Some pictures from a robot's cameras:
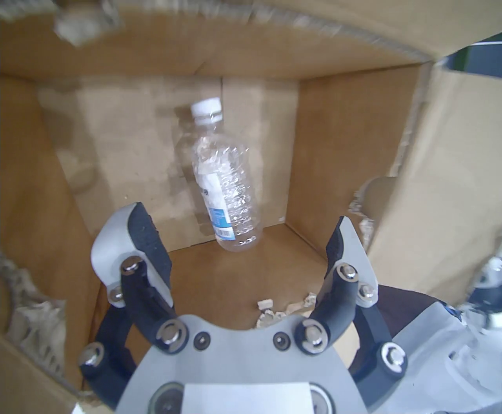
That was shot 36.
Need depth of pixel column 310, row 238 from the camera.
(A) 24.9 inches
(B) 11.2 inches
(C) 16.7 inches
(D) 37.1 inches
(B)
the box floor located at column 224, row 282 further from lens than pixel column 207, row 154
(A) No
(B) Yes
(B)
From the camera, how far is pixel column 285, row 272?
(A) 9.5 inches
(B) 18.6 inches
(A)
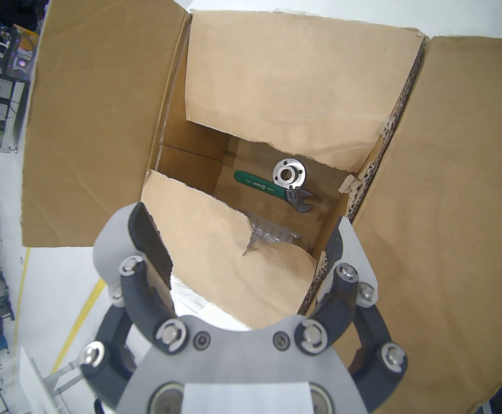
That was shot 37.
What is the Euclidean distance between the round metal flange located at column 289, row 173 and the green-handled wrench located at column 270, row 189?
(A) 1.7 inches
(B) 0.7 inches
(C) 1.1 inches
(A)
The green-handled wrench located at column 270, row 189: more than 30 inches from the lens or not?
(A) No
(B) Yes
(A)
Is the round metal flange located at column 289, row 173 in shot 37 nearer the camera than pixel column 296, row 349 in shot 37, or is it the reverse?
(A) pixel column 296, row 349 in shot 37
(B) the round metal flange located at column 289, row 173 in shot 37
(A)
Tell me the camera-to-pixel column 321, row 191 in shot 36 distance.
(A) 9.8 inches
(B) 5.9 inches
(A)
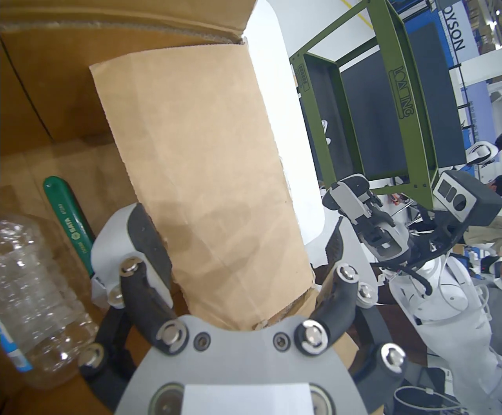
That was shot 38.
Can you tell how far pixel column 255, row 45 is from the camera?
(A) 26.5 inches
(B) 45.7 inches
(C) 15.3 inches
(C)
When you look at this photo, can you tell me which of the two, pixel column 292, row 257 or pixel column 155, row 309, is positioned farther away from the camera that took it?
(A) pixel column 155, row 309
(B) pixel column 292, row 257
(B)
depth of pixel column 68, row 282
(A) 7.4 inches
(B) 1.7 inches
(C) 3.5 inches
(A)
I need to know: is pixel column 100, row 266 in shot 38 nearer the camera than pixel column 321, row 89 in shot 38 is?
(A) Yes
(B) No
(A)
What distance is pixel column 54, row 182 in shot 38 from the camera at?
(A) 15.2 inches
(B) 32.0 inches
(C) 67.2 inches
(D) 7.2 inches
(D)
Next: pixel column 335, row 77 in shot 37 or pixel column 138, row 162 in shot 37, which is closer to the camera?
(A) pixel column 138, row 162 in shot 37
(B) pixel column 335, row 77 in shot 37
(B)
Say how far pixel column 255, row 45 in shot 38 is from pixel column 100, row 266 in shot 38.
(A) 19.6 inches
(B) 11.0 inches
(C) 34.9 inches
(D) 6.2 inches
(A)
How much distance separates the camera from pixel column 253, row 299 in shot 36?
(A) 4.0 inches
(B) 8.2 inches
(B)
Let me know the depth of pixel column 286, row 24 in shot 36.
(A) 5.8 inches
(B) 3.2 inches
(B)
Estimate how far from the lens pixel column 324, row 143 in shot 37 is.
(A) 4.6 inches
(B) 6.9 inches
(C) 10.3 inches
(B)
